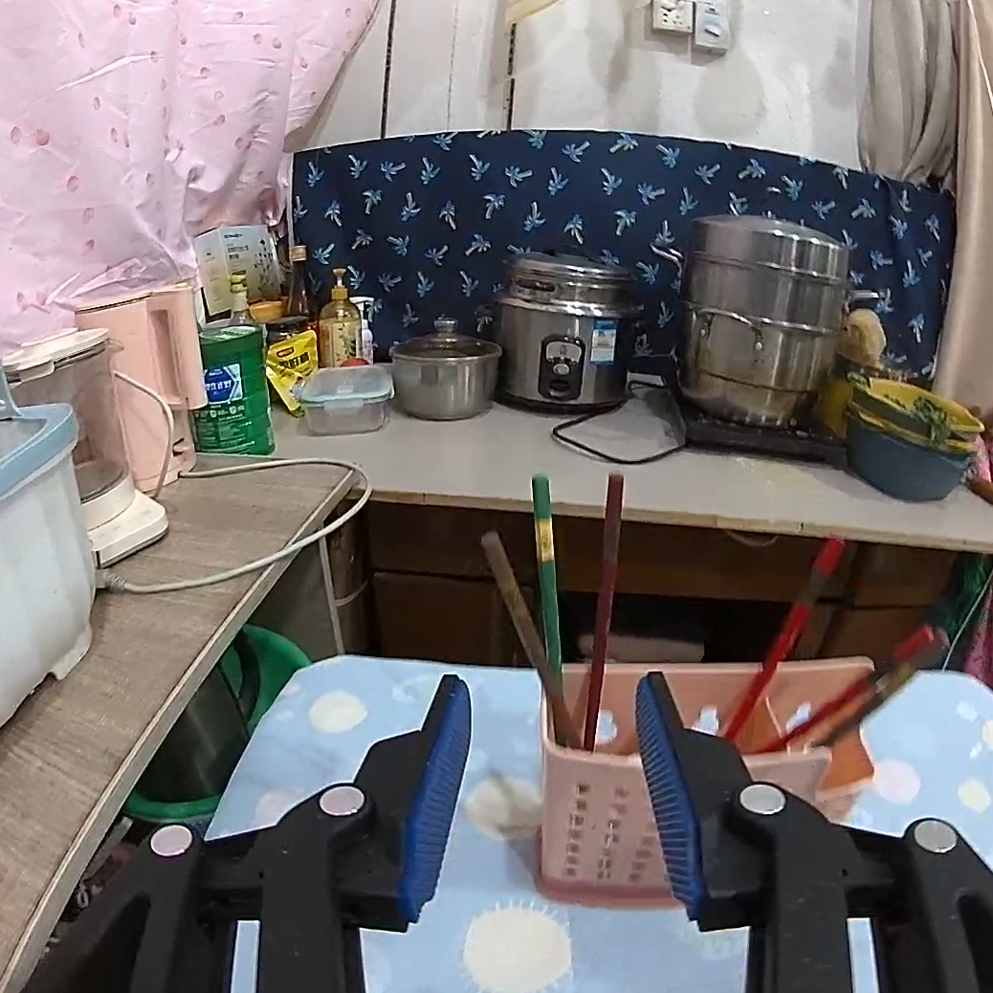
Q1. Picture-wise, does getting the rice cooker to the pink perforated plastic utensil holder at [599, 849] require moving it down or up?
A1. down

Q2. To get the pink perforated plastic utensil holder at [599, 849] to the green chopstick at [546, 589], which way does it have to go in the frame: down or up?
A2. up

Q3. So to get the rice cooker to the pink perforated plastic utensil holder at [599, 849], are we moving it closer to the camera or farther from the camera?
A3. closer

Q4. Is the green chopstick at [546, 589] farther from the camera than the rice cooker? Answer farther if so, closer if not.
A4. closer

